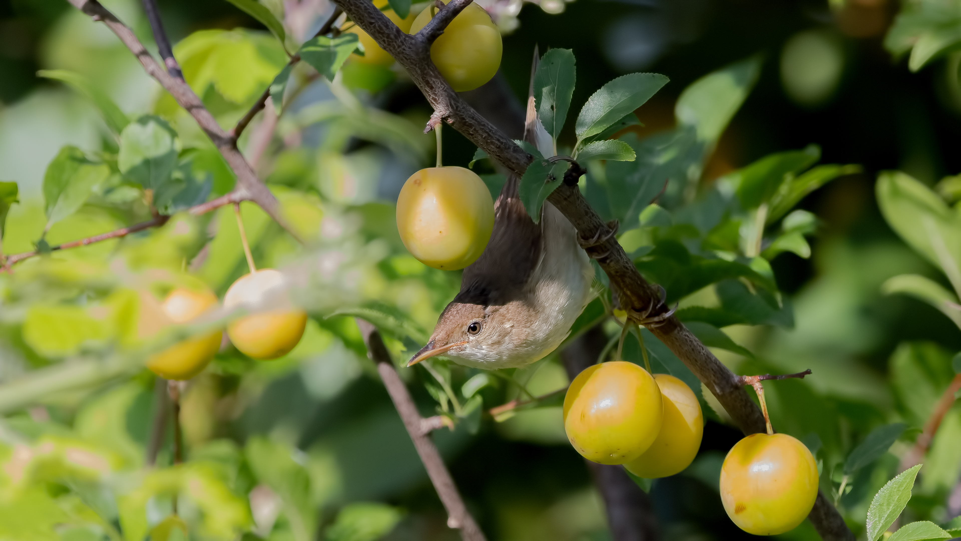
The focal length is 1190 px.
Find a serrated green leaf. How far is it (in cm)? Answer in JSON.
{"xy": [804, 187], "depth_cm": 42.3}
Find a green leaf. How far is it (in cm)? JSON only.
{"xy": [770, 175], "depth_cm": 41.3}
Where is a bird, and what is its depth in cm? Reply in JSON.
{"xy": [517, 283], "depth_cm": 40.6}
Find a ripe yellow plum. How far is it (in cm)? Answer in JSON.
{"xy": [612, 412], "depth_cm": 29.0}
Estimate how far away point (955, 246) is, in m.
0.43
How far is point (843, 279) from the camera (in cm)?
52.5
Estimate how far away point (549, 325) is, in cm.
37.1
